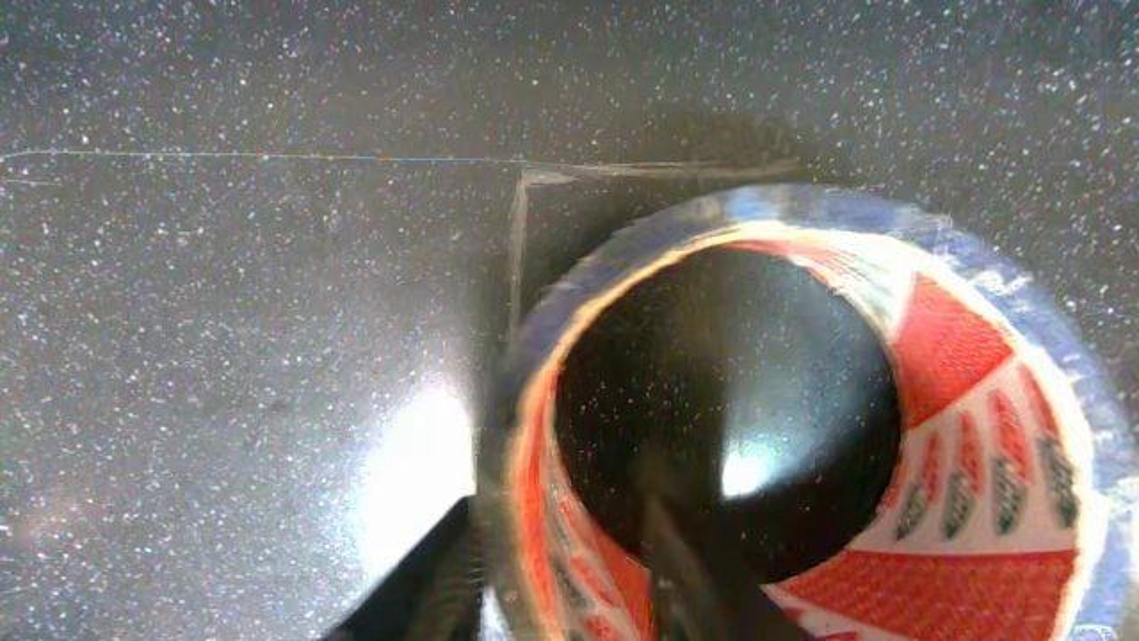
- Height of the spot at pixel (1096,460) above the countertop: 6.0 centimeters
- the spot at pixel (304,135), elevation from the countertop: 0.0 centimeters
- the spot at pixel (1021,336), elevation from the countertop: 5.8 centimeters
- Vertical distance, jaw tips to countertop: 3.3 centimeters
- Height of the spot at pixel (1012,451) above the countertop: 4.7 centimeters
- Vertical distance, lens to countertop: 13.0 centimeters
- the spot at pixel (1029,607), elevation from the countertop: 5.5 centimeters
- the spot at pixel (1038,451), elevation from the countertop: 5.2 centimeters
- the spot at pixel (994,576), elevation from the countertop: 4.9 centimeters
